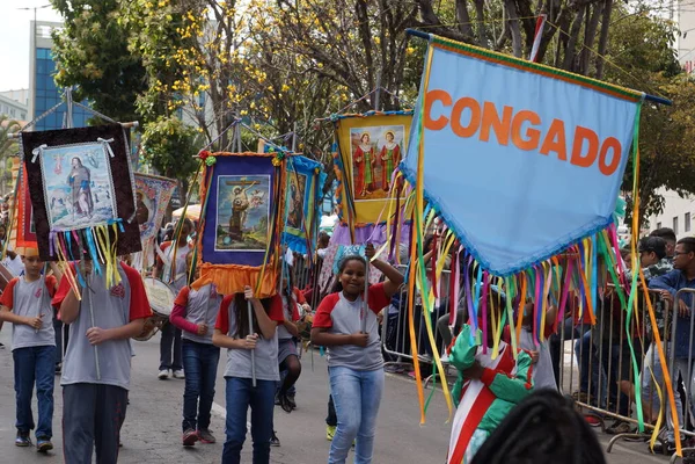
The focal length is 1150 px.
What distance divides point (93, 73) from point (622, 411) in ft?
74.0

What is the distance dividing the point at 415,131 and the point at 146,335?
4.73m

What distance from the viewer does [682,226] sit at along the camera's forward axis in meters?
42.2

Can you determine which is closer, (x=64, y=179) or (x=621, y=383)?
(x=64, y=179)

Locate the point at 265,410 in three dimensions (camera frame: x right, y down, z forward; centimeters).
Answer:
(-52, 113, 729)

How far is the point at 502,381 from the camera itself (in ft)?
18.9

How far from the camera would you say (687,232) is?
134ft

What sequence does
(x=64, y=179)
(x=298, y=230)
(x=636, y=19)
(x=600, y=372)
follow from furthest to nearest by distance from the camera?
(x=636, y=19) > (x=600, y=372) > (x=298, y=230) > (x=64, y=179)

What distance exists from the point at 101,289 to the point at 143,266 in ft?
14.6

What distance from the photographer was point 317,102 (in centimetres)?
2795

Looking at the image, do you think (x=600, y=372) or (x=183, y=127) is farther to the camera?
(x=183, y=127)

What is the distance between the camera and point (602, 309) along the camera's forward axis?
10070mm

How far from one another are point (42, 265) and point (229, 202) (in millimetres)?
1791

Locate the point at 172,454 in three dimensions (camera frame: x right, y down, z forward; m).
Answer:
(-1.36, 1.71, 8.87)

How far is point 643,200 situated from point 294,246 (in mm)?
19534

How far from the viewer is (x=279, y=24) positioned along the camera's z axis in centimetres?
2161

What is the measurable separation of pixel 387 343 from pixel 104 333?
26.3 ft

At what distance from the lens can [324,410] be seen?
11375 mm

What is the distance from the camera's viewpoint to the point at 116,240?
22.9 ft

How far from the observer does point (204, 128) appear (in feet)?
86.1

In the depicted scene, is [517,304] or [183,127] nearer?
[517,304]

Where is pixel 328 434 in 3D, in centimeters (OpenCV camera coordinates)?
(-16, 169, 962)

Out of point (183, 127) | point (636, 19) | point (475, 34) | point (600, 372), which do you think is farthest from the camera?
point (183, 127)
